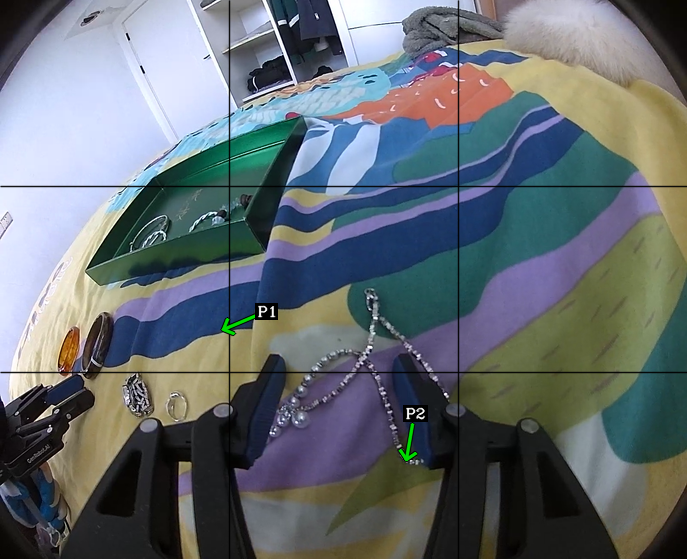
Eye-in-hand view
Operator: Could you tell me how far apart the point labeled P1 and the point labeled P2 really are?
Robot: 12.8 cm
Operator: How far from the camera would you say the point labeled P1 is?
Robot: 15.4 cm
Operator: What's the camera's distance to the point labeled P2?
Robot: 8.3 cm
